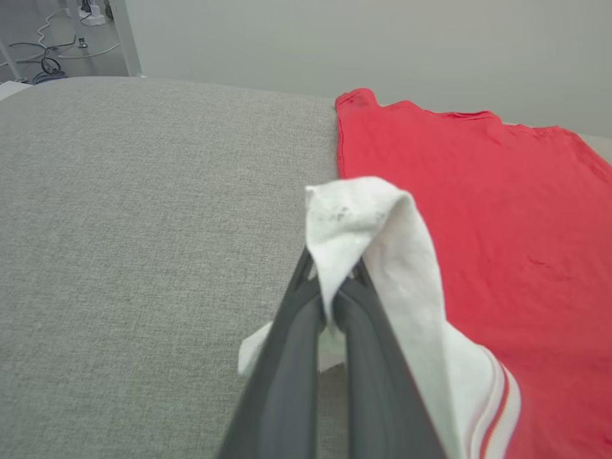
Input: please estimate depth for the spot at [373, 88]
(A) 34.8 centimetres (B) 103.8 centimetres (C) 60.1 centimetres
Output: (C)
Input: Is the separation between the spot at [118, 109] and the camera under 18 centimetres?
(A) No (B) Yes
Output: (A)
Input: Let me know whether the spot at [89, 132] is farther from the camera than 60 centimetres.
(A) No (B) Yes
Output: (A)
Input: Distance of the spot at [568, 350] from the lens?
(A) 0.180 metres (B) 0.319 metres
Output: (A)
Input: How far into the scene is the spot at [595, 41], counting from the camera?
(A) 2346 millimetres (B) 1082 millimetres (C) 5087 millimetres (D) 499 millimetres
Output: (D)
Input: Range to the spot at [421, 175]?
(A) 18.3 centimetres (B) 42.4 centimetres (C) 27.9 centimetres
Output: (C)
